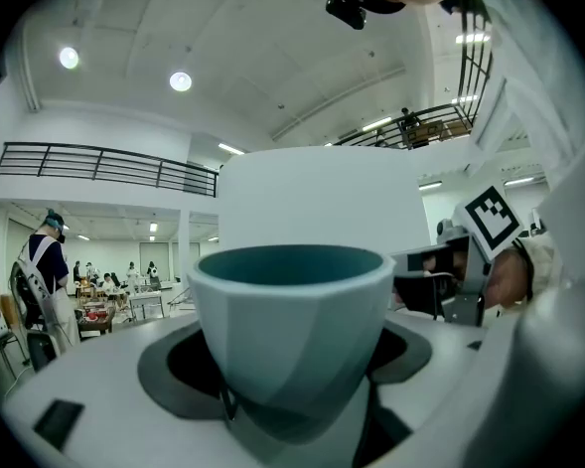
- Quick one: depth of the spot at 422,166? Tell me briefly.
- Relative to the camera, the spot at 422,166 sits at a depth of 259.9 cm.
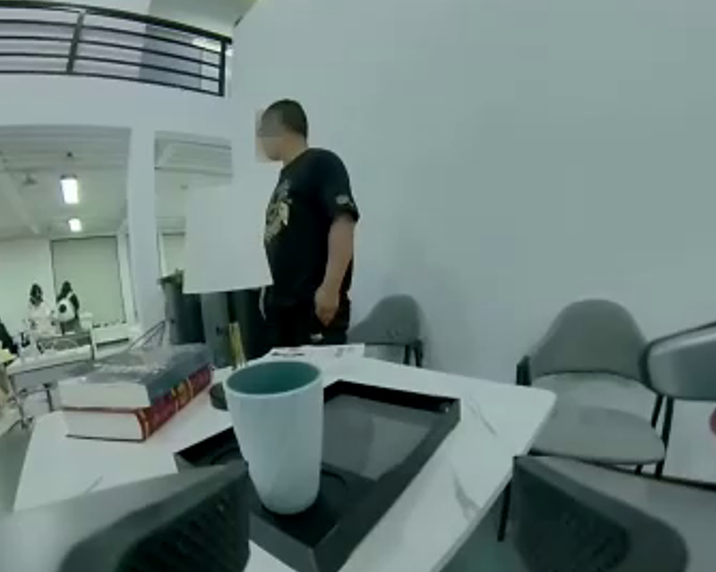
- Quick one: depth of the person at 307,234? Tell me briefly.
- Relative to the camera, the person at 307,234 sits at a depth of 113.9 cm.
